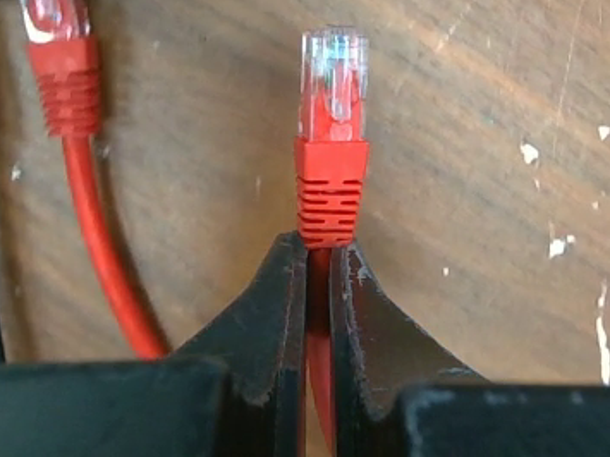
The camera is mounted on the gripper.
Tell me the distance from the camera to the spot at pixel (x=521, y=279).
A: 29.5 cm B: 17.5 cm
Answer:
B
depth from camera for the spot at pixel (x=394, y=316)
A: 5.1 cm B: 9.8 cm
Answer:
B
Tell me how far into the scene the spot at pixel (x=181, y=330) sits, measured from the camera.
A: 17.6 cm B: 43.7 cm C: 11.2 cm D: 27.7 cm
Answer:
A
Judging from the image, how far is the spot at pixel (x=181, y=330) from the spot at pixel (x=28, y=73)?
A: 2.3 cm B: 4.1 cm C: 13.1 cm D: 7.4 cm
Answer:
D
